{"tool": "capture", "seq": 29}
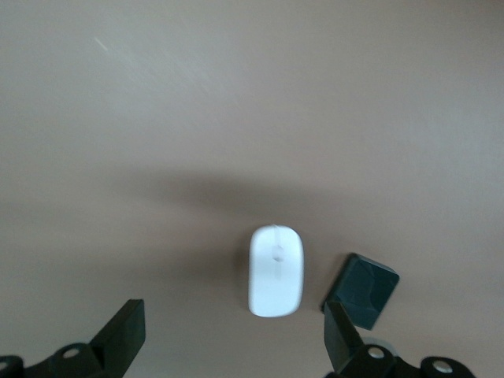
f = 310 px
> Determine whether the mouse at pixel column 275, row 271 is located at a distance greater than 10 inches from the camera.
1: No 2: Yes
2
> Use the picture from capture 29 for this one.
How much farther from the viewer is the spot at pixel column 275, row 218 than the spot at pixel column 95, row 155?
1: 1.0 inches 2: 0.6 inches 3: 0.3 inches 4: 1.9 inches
4
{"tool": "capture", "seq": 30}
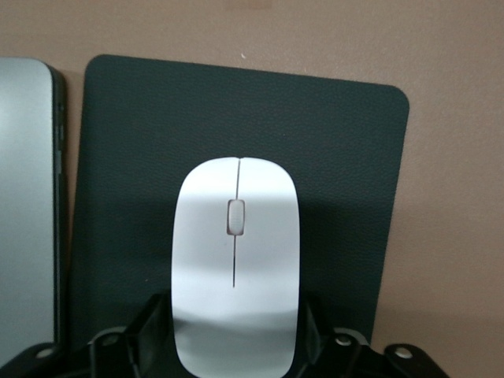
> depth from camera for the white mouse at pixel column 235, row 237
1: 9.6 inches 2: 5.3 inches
2
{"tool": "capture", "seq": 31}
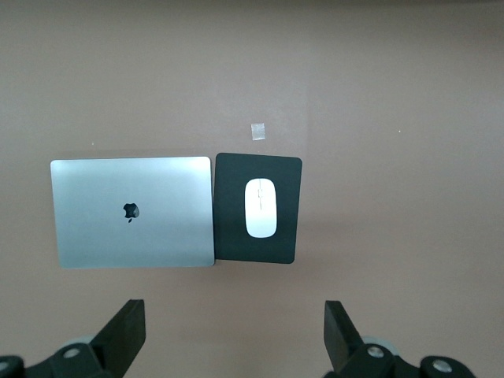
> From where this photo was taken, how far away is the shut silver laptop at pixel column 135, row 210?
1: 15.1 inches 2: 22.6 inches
2
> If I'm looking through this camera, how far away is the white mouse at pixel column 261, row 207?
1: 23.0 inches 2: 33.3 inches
1
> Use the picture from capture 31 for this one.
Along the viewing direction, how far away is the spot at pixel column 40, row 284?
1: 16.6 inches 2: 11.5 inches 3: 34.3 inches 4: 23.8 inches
4
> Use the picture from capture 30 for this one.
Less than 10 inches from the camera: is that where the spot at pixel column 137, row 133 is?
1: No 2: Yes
2
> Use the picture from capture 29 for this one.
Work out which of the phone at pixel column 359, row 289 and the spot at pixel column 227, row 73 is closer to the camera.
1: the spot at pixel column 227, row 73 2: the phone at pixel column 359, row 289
1
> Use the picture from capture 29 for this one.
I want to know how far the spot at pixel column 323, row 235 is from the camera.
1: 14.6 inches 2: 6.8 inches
1
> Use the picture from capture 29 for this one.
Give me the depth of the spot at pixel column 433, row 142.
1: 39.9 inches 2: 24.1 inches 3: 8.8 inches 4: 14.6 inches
4
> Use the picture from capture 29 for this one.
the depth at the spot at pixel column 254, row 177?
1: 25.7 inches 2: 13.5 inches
2
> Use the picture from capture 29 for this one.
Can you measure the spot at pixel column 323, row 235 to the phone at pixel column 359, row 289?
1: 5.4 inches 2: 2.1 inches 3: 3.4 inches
3
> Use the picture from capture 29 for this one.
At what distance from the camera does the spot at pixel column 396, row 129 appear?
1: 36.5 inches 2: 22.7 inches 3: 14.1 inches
3
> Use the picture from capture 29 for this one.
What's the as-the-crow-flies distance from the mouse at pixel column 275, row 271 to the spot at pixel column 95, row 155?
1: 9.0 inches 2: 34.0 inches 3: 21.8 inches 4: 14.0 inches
1
